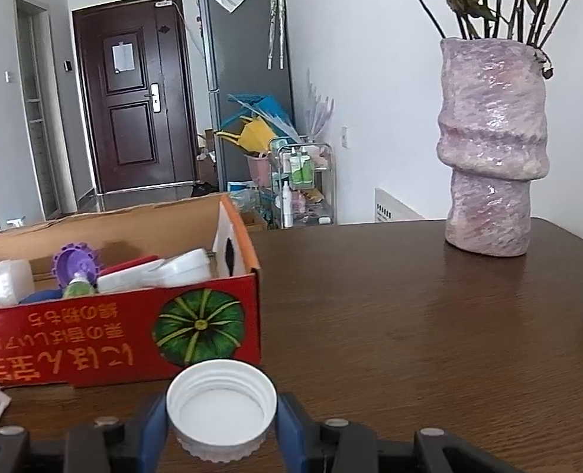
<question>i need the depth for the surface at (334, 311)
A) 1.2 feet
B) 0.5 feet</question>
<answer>A)</answer>
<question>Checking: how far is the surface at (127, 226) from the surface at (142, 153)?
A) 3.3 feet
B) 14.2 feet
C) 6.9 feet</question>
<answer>B)</answer>
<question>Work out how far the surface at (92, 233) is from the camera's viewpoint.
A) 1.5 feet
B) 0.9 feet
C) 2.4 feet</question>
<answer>A)</answer>
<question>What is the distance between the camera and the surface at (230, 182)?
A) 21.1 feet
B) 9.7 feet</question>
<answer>B)</answer>
